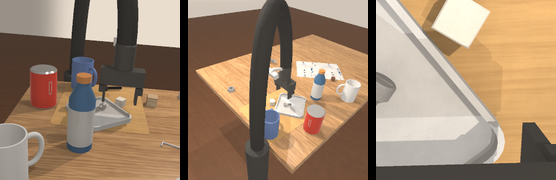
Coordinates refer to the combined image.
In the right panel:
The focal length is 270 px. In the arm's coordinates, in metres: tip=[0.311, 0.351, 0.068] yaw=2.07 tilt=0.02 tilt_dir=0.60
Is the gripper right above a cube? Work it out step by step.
Cube: pixel (460, 18)
Where the gripper would land: (447, 114)
Error right in the image ≈ 0.007 m
Error up in the image ≈ 0.065 m
Image right, in the arm's axes = (cos(yaw), sin(yaw)) = (cos(2.07), sin(2.07)) = (-0.479, 0.878)
Image up, in the arm's axes = (-sin(yaw), cos(yaw)) = (-0.878, -0.479)
Move = error right * image right + error up * image up = 0.007 * (-0.479, 0.878) + 0.065 * (-0.878, -0.479) = (-0.060, -0.025) m
Goal = tip + move = (0.311, 0.351) + (-0.060, -0.025) = (0.251, 0.326) m
Distance to move = sqrt((-0.060)^2 + (-0.025)^2) = 0.065 m
Lined up (within 0.02 m)? 0.065 >= 0.02, so no
